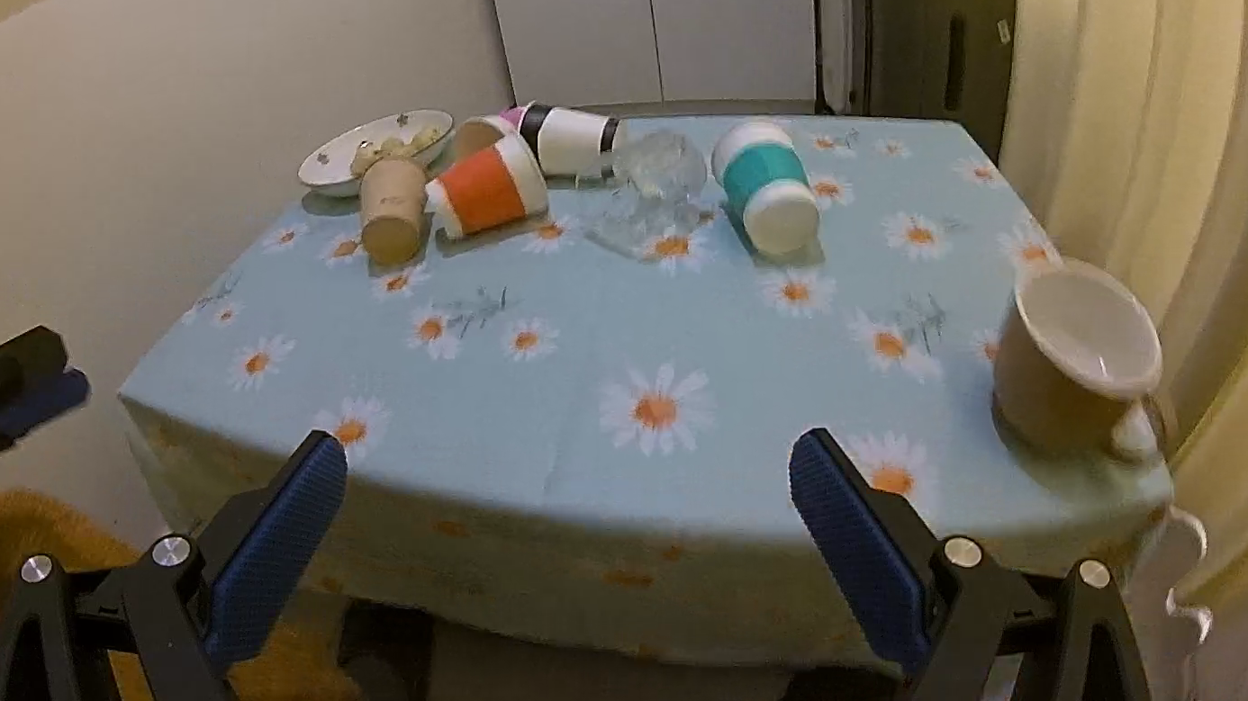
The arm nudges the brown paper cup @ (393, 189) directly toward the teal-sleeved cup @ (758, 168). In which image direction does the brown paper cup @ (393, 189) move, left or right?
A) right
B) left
A)
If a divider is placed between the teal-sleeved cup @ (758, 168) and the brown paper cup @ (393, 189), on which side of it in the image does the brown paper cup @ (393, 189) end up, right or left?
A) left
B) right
A)
